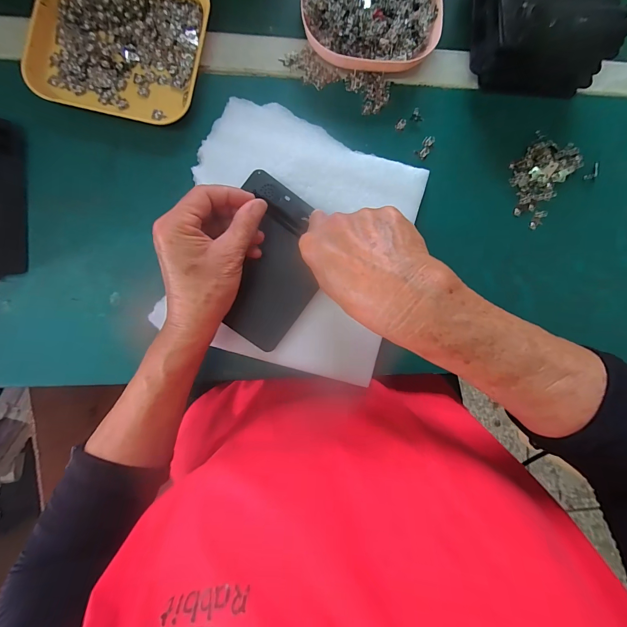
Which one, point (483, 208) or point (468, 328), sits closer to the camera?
point (468, 328)

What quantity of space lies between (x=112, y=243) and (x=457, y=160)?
35.8 cm

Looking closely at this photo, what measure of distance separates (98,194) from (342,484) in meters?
0.33

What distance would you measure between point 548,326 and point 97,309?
1.529 ft

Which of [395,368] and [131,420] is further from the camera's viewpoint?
[395,368]

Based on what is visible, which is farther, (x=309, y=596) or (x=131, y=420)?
(x=131, y=420)

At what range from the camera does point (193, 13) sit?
29.1 cm

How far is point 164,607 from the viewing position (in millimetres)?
195

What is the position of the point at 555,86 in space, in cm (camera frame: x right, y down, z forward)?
(25.3, -23.7, 31.9)

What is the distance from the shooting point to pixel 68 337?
0.31 meters

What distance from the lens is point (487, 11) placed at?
0.28 metres

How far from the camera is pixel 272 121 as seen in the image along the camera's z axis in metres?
0.30

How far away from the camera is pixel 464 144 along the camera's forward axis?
0.33 m

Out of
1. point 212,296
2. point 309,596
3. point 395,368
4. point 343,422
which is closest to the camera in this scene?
point 309,596

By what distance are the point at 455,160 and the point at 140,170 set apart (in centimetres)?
32.2

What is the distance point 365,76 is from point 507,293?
0.886 ft

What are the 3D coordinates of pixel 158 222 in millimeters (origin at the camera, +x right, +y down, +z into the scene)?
(-108, -65, 225)

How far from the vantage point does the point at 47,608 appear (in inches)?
8.92

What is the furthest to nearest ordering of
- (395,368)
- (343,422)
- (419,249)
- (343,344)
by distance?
(395,368) → (343,344) → (343,422) → (419,249)

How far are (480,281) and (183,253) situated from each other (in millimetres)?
297

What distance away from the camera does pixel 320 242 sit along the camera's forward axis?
22.2 centimetres

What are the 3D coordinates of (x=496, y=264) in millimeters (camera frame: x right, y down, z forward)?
(200, -54, 349)

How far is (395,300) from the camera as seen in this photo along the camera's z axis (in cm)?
19.7
